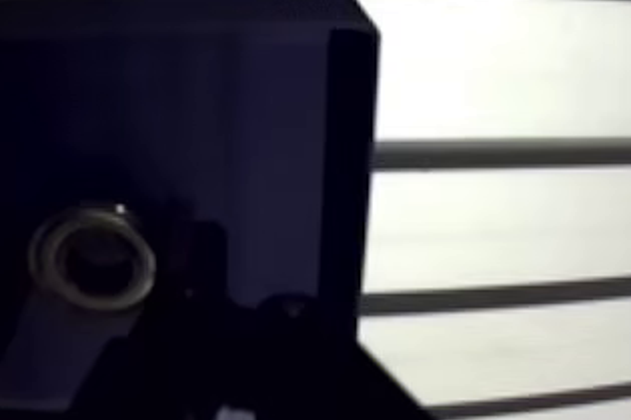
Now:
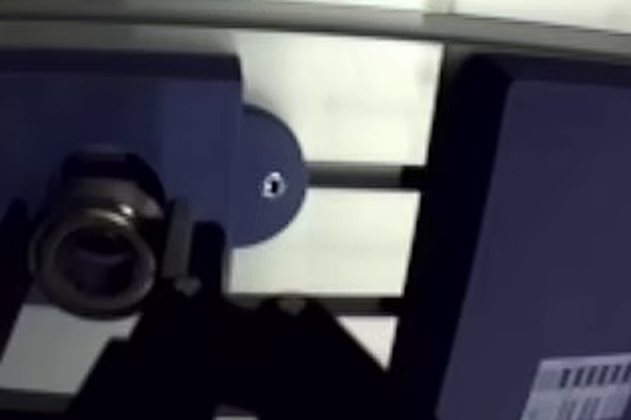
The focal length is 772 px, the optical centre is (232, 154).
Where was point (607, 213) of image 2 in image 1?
[101, 196]
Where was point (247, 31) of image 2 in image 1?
out of view
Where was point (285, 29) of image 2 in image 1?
out of view
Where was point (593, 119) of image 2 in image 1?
[29, 75]
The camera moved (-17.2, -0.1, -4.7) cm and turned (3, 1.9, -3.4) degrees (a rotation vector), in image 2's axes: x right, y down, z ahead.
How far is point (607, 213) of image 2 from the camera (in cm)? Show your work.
Same point in image 1: (101, 196)
Lens distortion: too large to triangulate
Depth by eye: about 24.4 cm
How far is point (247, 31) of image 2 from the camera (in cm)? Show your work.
Same point in image 1: out of view, so can't triangulate
Depth by eye: about 22.2 cm
